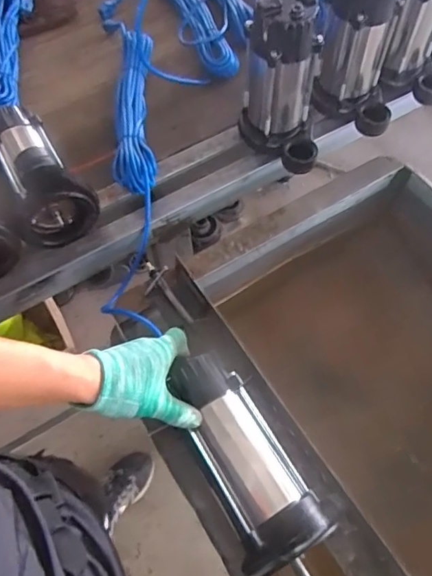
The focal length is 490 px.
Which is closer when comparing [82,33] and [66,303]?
[82,33]

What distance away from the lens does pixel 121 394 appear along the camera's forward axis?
47.9 cm

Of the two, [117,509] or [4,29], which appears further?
[117,509]

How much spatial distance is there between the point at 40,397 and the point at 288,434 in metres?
0.32

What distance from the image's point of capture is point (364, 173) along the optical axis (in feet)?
2.66

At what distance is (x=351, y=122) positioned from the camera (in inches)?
34.08

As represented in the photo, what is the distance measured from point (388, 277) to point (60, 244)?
532 mm

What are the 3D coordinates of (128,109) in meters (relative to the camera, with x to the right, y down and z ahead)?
(-0.149, -0.305, 0.843)

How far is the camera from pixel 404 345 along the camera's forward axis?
0.82m

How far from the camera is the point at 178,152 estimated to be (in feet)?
2.81

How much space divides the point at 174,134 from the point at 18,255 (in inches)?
13.57

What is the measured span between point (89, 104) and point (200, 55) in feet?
0.75

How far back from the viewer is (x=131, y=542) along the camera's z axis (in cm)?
125.8

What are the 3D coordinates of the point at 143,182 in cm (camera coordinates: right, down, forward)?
(-11.4, -16.7, 77.6)

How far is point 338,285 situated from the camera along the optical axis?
32.85 inches

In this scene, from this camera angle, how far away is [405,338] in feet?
2.67

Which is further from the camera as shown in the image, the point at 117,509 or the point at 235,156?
the point at 117,509

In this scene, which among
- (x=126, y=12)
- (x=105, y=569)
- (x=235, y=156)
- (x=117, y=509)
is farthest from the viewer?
(x=117, y=509)

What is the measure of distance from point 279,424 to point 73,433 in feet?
3.00

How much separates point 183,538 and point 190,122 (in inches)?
39.70

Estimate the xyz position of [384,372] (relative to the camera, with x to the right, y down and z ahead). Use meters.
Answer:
(0.284, 0.142, 0.821)

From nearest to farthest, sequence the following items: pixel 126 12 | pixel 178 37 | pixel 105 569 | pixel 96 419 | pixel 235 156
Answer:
pixel 105 569
pixel 235 156
pixel 178 37
pixel 126 12
pixel 96 419

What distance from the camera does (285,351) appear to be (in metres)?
0.84
